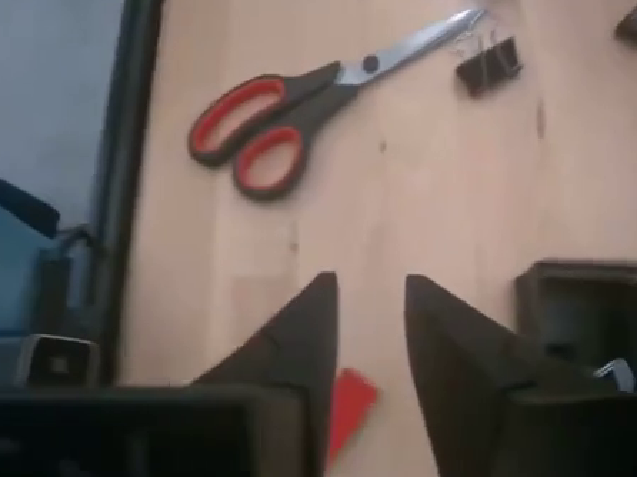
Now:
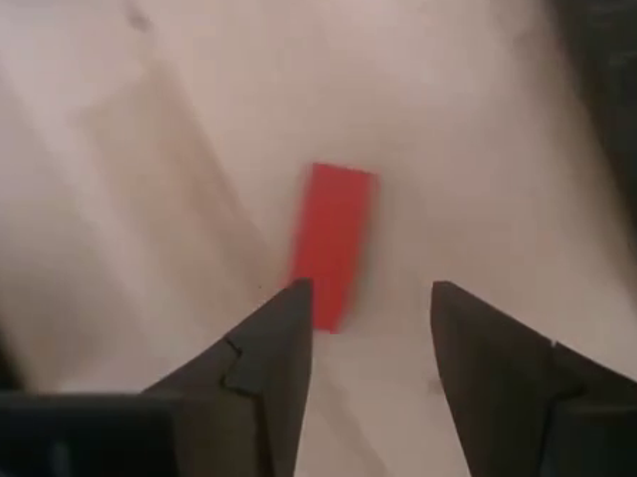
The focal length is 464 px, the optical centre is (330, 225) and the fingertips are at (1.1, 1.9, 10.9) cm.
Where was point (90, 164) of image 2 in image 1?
[228, 304]
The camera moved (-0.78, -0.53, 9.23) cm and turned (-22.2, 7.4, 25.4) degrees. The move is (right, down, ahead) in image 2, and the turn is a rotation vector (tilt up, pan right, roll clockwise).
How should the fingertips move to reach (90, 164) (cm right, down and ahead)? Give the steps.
Match in image 1: (228, 304)
Lens distortion: small
Without the rotation = (228, 304) rotated by (22.2, -7.4, -25.4) degrees = (171, 178)
Parallax in x = 171 - 90 = 81 px
Pixels from centre = 171 - 330 = -159 px
Depth = (focal length * move right - pixels from centre * move ahead) / parallax = (464 * (-0.78) - (-159) * 9.23) / 81 = (-361.92 - (-1467.57)) / 81 = 1105.65 / 81 = 13.7 cm
Right of the camera = (x - centre x) * depth / focal length = (90 - 330) * 13.7 / 464 = -7.1 cm
Down from the camera = (y - centre y) * depth / focal length = (164 - 225) * 13.7 / 464 = -1.8 cm
Offset = (right, down, depth) - fingertips = (-7.1, -1.8, 13.7) - (1.1, 1.9, 10.9) = (-8.2, -3.7, 2.8) cm
Would the fingertips close on that exact spot? no
